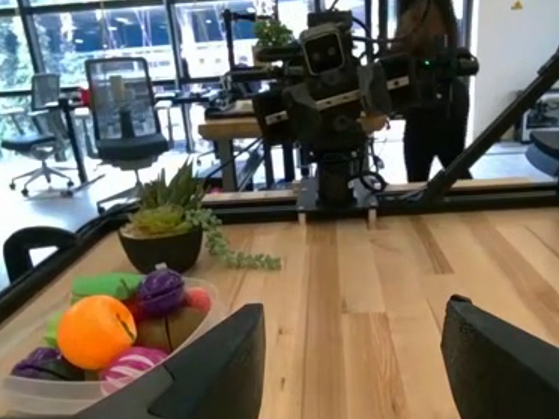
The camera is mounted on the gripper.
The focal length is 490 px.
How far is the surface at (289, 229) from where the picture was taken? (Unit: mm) Approximately 729mm
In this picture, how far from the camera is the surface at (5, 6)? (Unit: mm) Approximately 4706mm
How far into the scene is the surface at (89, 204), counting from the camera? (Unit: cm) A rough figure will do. Approximately 416cm
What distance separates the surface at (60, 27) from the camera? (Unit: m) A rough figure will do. Approximately 4.74m
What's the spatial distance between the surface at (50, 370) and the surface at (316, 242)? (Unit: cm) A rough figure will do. Approximately 38cm
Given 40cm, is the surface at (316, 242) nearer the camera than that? Nope
